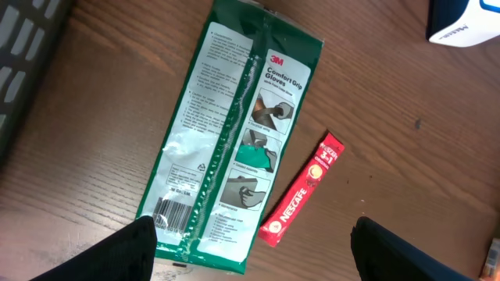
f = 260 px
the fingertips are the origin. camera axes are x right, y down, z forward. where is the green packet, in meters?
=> (0.005, -0.126, 0.187)
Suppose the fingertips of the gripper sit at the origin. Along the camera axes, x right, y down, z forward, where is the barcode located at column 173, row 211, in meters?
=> (-0.083, 0.041, 0.173)
